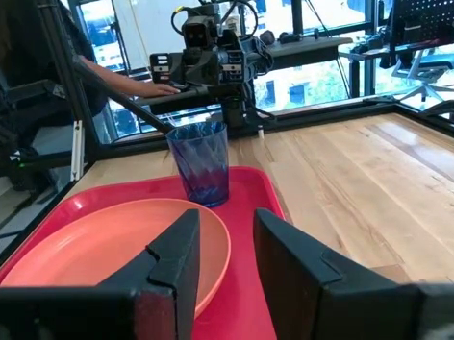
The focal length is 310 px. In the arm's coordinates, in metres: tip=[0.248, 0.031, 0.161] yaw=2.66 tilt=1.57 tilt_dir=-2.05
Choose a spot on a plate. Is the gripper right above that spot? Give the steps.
Plate: pixel (84, 253)
Where the gripper would land: below the image
Gap right in the image ~ -0.195 m
Gap up in the image ~ 0.249 m
Image right, in the arm's axes = (cos(yaw), sin(yaw)) = (cos(2.66), sin(2.66)) = (-0.886, 0.463)
Image up, in the arm's axes = (-sin(yaw), cos(yaw)) = (-0.463, -0.886)
Move = gap right * image right + gap up * image up = -0.195 * (-0.886, 0.463) + 0.249 * (-0.463, -0.886) = (0.057, -0.311) m
Goal = tip + move = (0.248, 0.031) + (0.057, -0.311) = (0.305, -0.280) m
Length of the move = sqrt(0.057**2 + (-0.311)**2) = 0.316 m
Lined up (within 0.02 m)? 0.316 >= 0.02, so no
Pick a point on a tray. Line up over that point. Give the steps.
Tray: pixel (236, 319)
Where the gripper would land: below the image
Gap right in the image ~ -0.007 m
Gap up in the image ~ 0.122 m
Image right, in the arm's axes = (cos(yaw), sin(yaw)) = (cos(2.66), sin(2.66)) = (-0.886, 0.463)
Image up, in the arm's axes = (-sin(yaw), cos(yaw)) = (-0.463, -0.886)
Move = gap right * image right + gap up * image up = -0.007 * (-0.886, 0.463) + 0.122 * (-0.463, -0.886) = (-0.050, -0.111) m
Goal = tip + move = (0.248, 0.031) + (-0.050, -0.111) = (0.198, -0.080) m
Length of the move = sqrt((-0.050)**2 + (-0.111)**2) = 0.122 m
Lined up already (within 0.02 m)? 0.122 >= 0.02, so no
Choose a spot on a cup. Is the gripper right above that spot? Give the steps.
Cup: pixel (197, 139)
Where the gripper would land: below the image
Gap right in the image ~ -0.024 m
Gap up in the image ~ 0.314 m
Image right, in the arm's axes = (cos(yaw), sin(yaw)) = (cos(2.66), sin(2.66)) = (-0.886, 0.463)
Image up, in the arm's axes = (-sin(yaw), cos(yaw)) = (-0.463, -0.886)
Move = gap right * image right + gap up * image up = -0.024 * (-0.886, 0.463) + 0.314 * (-0.463, -0.886) = (-0.124, -0.289) m
Goal = tip + move = (0.248, 0.031) + (-0.124, -0.289) = (0.124, -0.258) m
Length of the move = sqrt((-0.124)**2 + (-0.289)**2) = 0.314 m
Lined up (within 0.02 m)? 0.314 >= 0.02, so no
